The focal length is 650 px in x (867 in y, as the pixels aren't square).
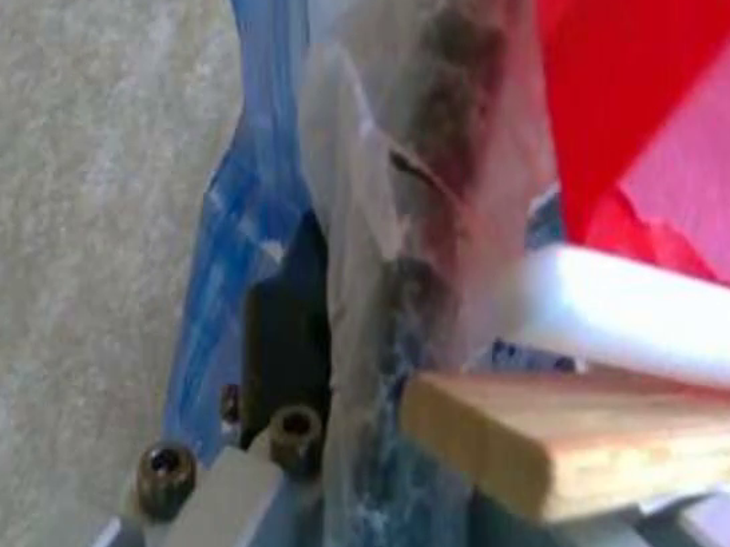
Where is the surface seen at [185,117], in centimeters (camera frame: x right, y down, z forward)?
(-12.3, -8.0, 43.2)

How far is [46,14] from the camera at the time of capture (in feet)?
1.402

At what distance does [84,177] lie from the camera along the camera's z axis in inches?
16.19

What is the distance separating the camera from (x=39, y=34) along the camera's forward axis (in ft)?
1.389

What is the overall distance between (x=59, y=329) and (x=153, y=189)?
0.300 ft

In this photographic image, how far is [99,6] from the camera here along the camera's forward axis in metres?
0.435

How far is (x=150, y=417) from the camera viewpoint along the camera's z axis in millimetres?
392

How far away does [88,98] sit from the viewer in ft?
1.384

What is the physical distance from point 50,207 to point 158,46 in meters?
0.113

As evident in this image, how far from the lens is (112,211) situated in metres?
0.411

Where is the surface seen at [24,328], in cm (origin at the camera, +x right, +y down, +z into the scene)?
(-21.6, 2.6, 38.7)

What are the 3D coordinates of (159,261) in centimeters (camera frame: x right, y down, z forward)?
(-13.4, -0.6, 41.1)

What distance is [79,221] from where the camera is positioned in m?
0.405

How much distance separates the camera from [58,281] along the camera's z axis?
0.396m
